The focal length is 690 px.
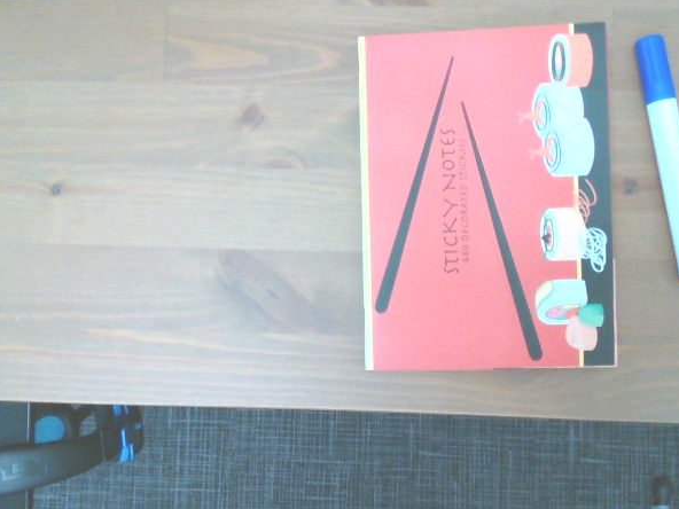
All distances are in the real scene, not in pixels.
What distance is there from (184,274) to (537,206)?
19.4cm

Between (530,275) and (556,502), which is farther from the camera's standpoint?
(556,502)

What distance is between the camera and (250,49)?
38.8cm

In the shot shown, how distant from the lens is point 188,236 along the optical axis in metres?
0.384

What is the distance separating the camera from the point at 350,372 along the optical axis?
0.379m

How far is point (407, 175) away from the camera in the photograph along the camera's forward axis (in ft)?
1.221

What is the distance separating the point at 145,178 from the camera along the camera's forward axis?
386 millimetres

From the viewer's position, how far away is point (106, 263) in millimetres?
385

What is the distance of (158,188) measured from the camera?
1.266 feet

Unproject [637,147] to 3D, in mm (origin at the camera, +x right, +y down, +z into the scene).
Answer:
(161, -58, 376)

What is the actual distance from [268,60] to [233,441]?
0.870 metres

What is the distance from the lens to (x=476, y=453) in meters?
1.130

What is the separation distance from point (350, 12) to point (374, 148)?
0.080 meters

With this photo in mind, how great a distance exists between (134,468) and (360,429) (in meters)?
0.371

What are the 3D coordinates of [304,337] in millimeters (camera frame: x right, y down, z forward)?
(-19, 46, 380)

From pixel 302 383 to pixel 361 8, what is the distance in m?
0.210

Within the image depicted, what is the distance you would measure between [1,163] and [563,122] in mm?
305

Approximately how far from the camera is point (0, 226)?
15.23 inches

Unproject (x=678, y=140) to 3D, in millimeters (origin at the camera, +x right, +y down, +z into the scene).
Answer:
(177, -60, 363)

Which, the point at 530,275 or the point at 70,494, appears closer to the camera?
the point at 530,275

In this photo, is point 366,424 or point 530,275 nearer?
point 530,275
